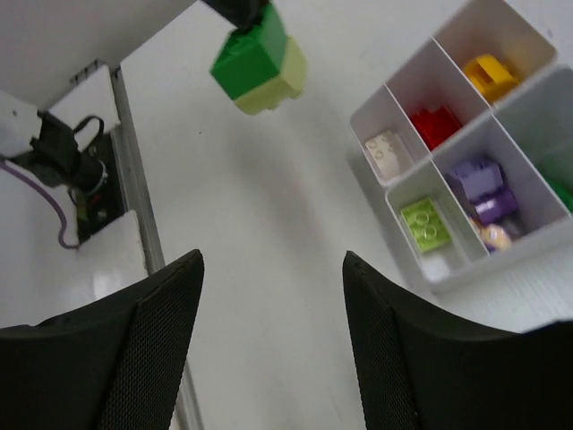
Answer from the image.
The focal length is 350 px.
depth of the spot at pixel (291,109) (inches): 20
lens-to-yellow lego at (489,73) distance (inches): 12
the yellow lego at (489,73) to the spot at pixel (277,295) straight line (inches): 12
